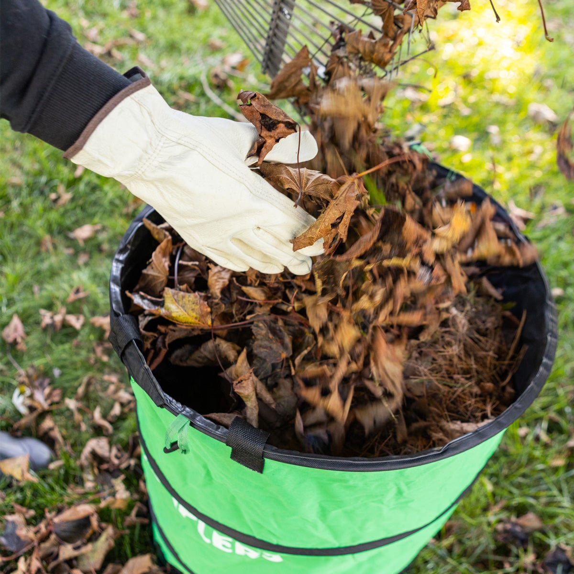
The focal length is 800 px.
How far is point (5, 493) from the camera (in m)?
1.062
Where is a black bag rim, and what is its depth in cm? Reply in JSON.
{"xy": [309, 458], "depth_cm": 70.2}
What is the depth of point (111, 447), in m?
1.128
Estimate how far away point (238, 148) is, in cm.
78.4
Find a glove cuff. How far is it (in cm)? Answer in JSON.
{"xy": [117, 129], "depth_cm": 74.1}
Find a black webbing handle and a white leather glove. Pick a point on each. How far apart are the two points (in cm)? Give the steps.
Black webbing handle: at (133, 355), depth ≈ 77.1 cm
White leather glove: at (200, 179), depth ≈ 76.0 cm
Gap in the image plane ≈ 18.1 cm
Depth gap = 77.1 − 76.0 = 1.1 cm
Distance = √(gap in the image plane² + depth gap²) = √(18.1² + 1.1²) = 18.1 cm
